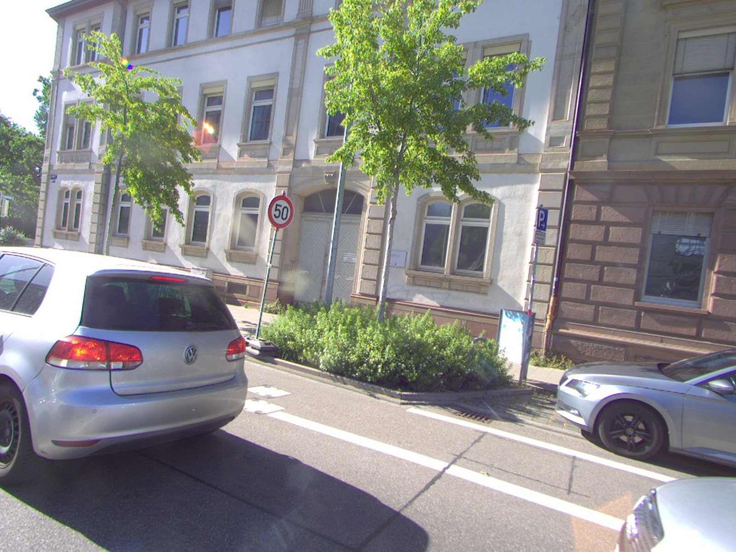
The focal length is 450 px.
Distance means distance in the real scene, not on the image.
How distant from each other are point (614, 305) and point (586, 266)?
1.02m

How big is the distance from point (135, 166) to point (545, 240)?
415 inches

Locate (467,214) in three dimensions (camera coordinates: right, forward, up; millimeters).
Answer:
(2613, 12176, 1557)

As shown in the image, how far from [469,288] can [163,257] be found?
12.2m

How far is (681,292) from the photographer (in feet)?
32.4

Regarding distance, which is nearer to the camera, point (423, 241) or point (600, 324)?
point (600, 324)

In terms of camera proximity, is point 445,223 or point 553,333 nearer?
point 553,333

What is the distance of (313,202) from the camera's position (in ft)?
50.1

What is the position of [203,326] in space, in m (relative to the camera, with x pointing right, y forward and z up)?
(-1.22, 3.30, -0.36)

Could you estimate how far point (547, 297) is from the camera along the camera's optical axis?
10.8 metres

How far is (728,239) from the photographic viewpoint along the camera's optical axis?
9376 millimetres

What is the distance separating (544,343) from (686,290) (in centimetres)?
297

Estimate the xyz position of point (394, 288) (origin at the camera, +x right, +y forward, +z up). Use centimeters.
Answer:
(73, 1284, -33)

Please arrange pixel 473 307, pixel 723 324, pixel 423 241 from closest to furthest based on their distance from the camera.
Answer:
pixel 723 324 < pixel 473 307 < pixel 423 241

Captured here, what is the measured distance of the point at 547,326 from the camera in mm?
10745

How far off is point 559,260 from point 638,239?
5.25 ft

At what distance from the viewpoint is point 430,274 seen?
480 inches

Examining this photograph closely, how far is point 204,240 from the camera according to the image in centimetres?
1694

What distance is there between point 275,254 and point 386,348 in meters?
8.43

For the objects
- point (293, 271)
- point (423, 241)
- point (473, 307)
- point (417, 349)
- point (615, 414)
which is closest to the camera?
point (615, 414)

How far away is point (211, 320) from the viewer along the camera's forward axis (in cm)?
347

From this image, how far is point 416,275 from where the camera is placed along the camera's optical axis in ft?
40.8

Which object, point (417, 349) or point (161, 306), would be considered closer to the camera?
point (161, 306)
